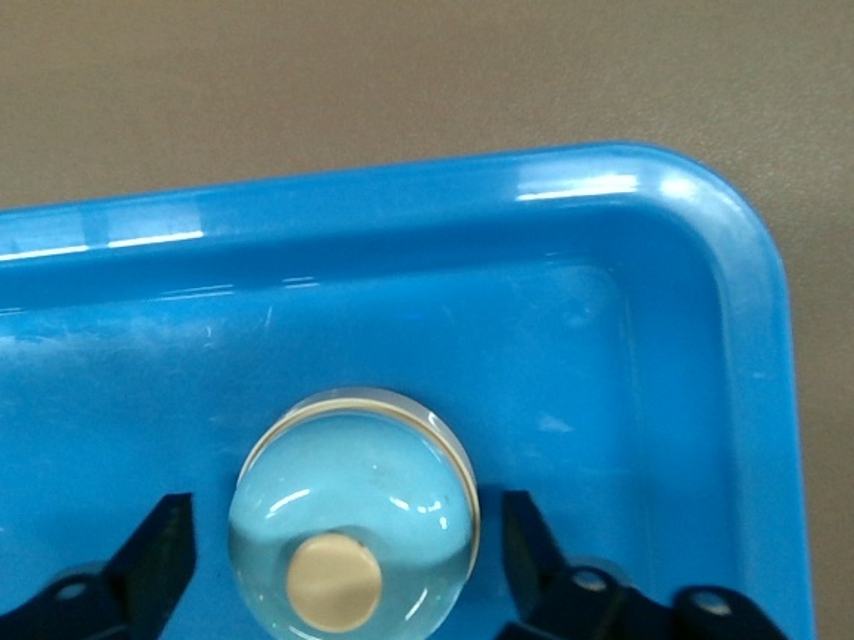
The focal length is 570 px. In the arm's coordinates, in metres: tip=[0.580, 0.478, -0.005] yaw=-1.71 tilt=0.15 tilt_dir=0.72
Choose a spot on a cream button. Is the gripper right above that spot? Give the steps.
Cream button: at (333, 577)
Spot straight below the gripper: (347, 506)
Offset right in the image ≈ 0.005 m (measured in the arm's xy plane; from this camera angle, the point appears left of the landing spot)
Offset up in the image ≈ 0.005 m (measured in the arm's xy plane; from this camera angle, the point appears below the landing spot)
Image right, in the arm's axes = (cos(yaw), sin(yaw)) = (cos(-1.71), sin(-1.71)) = (-0.139, -0.990)
Image up, in the arm's axes = (-sin(yaw), cos(yaw)) = (0.990, -0.139)
Move = offset right × image right + offset up × image up = 0.005 × (-0.139, -0.990) + 0.005 × (0.990, -0.139) = (0.004, -0.006) m
Goal = tip + move = (0.580, 0.478) + (0.004, -0.006) = (0.584, 0.472) m
Distance to move = √(0.004² + (-0.006)²) = 0.007 m
Lined up (within 0.02 m)? 0.007 < 0.02, so yes
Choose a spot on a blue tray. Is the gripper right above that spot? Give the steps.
Blue tray: at (579, 303)
Spot straight below the gripper: (347, 506)
Offset right in the image ≈ 0.064 m
Offset up in the image ≈ 0.058 m
Image right, in the arm's axes = (cos(yaw), sin(yaw)) = (cos(-1.71), sin(-1.71)) = (-0.139, -0.990)
Image up, in the arm's axes = (-sin(yaw), cos(yaw)) = (0.990, -0.139)
Move = offset right × image right + offset up × image up = 0.064 × (-0.139, -0.990) + 0.058 × (0.990, -0.139) = (0.049, -0.071) m
Goal = tip + move = (0.580, 0.478) + (0.049, -0.071) = (0.629, 0.407) m
Distance to move = √(0.049² + (-0.071)²) = 0.086 m
Lined up (within 0.02 m)? 0.086 ≥ 0.02, so no
